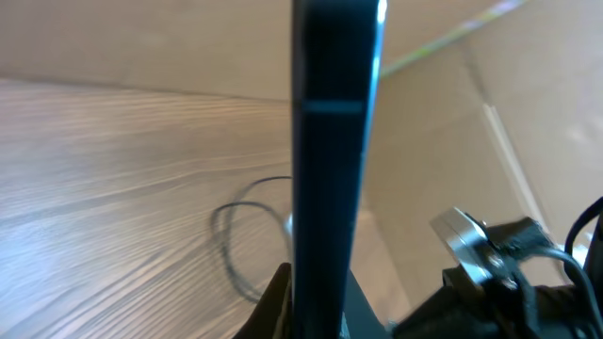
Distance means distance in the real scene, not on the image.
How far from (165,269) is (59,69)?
29.0cm

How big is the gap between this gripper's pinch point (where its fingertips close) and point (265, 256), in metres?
0.50

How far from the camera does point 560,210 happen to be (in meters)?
0.81

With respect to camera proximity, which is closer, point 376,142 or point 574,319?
point 574,319

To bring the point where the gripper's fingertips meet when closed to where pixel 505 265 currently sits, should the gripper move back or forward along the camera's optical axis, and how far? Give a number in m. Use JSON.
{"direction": "forward", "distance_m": 0.099}

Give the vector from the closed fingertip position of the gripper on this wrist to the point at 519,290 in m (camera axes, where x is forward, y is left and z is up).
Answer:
(0.113, -0.150, -0.049)

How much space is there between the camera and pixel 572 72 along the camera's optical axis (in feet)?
2.49

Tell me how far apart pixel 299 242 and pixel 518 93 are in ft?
3.24

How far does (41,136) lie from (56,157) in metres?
0.03

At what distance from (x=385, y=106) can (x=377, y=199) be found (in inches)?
12.19

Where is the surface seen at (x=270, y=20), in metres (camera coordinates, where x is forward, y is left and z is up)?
(0.469, 0.048, 0.230)

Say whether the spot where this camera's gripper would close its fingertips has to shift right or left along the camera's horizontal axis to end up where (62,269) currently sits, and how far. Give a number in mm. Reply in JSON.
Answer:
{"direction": "left", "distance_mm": 260}

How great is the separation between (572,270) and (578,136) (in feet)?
2.56

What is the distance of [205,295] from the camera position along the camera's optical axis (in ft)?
1.48

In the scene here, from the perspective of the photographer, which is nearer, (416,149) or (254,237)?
(254,237)

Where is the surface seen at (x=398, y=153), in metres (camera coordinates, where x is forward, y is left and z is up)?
(0.996, -0.311, 0.052)

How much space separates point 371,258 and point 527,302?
29.42 inches

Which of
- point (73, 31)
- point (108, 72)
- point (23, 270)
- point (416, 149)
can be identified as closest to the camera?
point (23, 270)

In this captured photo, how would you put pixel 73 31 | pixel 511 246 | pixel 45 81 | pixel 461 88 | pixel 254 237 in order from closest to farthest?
pixel 511 246
pixel 73 31
pixel 45 81
pixel 254 237
pixel 461 88

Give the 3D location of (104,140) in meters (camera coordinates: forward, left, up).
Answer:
(0.416, 0.271, 0.040)

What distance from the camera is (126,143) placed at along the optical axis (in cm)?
44.1

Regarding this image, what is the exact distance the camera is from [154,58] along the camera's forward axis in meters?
0.44

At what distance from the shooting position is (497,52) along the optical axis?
0.83 metres

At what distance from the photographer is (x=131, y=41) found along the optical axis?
1.273 ft

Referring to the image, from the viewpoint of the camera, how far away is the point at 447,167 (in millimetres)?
932

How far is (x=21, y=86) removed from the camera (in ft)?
1.19

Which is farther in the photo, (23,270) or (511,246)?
(23,270)
